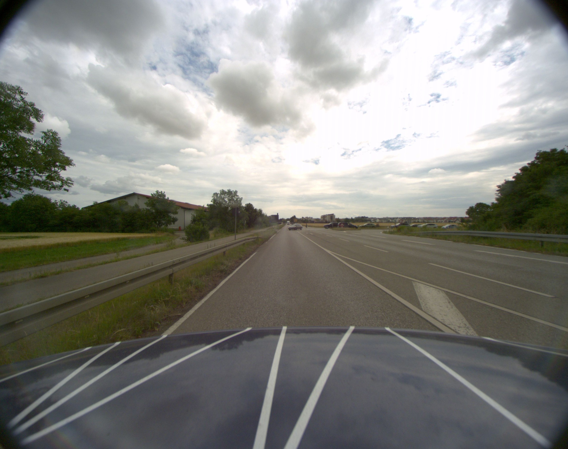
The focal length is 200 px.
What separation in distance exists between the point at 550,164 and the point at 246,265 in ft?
109

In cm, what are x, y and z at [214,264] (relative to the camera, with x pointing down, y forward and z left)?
(142, 762, 270)

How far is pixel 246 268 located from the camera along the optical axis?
25.1 feet

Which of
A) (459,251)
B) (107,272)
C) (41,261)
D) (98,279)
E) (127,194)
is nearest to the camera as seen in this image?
(98,279)

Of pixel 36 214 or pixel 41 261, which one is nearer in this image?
pixel 41 261

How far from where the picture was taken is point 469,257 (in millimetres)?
8437

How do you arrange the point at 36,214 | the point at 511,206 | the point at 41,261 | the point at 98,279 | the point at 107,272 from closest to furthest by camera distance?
the point at 98,279
the point at 107,272
the point at 41,261
the point at 511,206
the point at 36,214

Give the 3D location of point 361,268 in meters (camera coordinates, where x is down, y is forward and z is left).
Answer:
(1.48, 7.03, -2.69)

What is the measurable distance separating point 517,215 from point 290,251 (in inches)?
972

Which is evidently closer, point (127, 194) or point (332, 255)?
point (332, 255)

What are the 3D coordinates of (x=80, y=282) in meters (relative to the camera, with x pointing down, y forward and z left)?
(1.85, 6.59, 6.74)

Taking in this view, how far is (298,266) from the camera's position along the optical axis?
767 centimetres

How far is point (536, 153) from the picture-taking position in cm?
2280

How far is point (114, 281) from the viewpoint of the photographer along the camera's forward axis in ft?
21.8

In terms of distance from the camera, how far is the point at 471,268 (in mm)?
6682

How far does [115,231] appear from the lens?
127 feet

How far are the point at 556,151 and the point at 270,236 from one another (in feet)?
107

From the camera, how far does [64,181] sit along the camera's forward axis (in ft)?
21.3

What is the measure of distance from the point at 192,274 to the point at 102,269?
235 inches

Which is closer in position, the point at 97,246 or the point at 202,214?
the point at 97,246

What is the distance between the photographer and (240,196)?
39491 mm

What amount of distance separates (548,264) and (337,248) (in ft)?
26.5

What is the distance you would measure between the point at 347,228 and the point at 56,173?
121 ft
